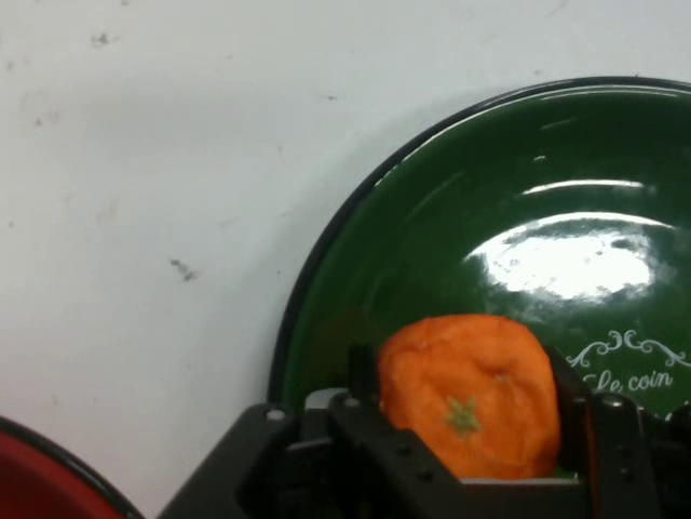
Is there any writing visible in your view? Yes, there is white writing.
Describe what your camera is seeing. A black gripper holds a round orange object with a small green star-shaped mark over a glossy green dish on a scuffed white surface, with part of a red dish in the lower left corner.
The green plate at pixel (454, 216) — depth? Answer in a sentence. The range from the camera to the green plate at pixel (454, 216) is 227 mm.
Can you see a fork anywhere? No, there's no fork in view.
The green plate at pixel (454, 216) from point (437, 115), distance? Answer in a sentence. The actual distance between the green plate at pixel (454, 216) and point (437, 115) is close to 45 mm.
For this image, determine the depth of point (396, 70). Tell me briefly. Point (396, 70) is at a depth of 253 mm.
